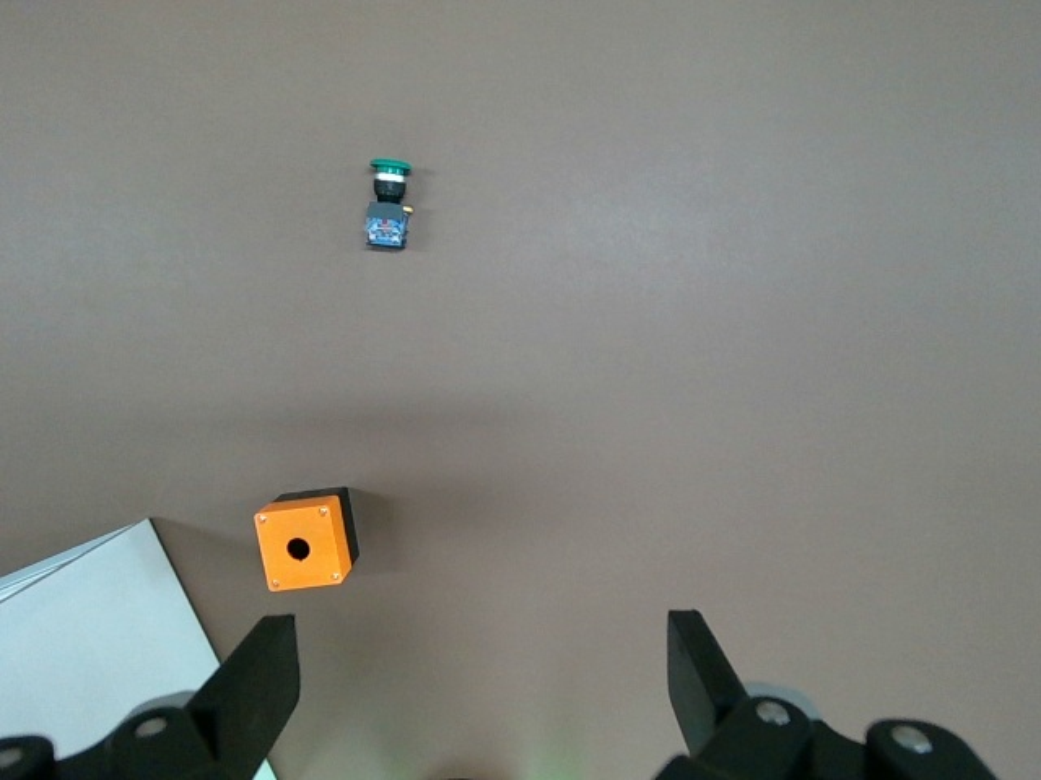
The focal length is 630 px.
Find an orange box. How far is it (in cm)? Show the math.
Location: (304, 528)
Edges: (299, 493), (314, 585)
Size in pixels = sqrt((314 - 299)**2 + (585 - 493)**2) = 93 px
Actual size ~ 8.8 cm
Distance = focal length * actual size / size in pixels = 630 * 8.8 / 93 = 59.6 cm
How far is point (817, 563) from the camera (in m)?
0.652
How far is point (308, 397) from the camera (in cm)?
63.2
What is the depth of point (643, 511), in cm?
64.6
